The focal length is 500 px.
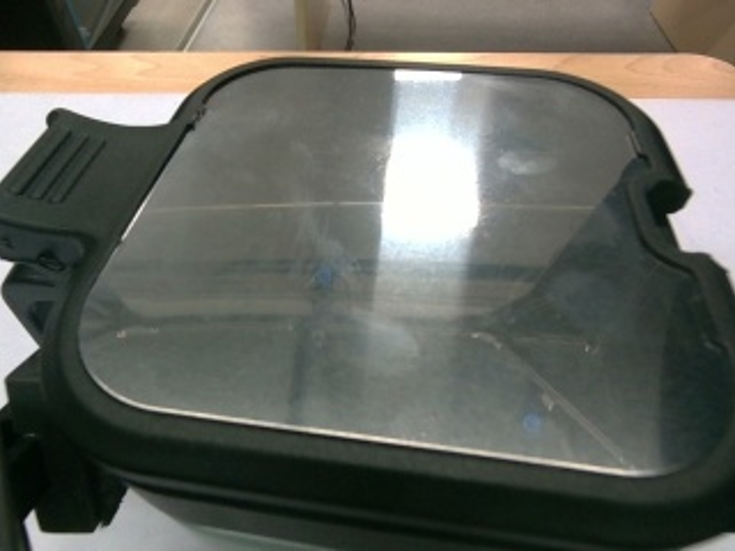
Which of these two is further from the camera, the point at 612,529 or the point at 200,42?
the point at 200,42

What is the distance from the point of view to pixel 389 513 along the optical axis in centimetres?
6.3

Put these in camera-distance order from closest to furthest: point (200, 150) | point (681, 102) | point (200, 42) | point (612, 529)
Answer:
point (612, 529) → point (200, 150) → point (681, 102) → point (200, 42)

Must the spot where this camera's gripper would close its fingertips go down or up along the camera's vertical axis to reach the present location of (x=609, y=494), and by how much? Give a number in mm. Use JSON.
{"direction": "down", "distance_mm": 20}

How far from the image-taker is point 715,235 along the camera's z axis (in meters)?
0.177

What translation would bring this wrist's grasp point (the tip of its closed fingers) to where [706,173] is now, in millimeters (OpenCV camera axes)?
(127, -46, 85)

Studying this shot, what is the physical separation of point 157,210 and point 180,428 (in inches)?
1.56

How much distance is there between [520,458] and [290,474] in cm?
2.9

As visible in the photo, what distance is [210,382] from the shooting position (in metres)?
0.066

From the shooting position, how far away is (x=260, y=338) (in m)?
0.072

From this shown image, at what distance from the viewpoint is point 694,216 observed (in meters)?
0.183

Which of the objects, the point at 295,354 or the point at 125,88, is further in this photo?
the point at 125,88

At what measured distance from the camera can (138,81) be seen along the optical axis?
28.1 centimetres

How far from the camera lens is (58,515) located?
2.79 inches

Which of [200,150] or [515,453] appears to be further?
[200,150]

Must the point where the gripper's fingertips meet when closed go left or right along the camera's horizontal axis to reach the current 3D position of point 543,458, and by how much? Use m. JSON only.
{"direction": "right", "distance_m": 0.020}

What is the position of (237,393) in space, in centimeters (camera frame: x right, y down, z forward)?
(-1.7, 1.6, 6.5)

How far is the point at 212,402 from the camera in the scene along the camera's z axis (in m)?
0.064

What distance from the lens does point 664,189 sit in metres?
0.091

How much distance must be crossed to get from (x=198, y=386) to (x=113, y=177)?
4.6 centimetres

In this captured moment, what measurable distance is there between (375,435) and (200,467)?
0.073ft

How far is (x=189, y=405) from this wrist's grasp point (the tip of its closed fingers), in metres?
0.056

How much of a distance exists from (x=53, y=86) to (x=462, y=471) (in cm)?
31.9

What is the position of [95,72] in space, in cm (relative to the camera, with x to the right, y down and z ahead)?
(-16.2, -12.1, 28.7)

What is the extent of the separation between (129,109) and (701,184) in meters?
0.244

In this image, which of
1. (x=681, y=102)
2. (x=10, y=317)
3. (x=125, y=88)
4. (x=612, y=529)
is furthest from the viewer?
(x=125, y=88)

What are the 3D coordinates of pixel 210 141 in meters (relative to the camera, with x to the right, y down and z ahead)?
(-0.031, -0.026, 0.096)
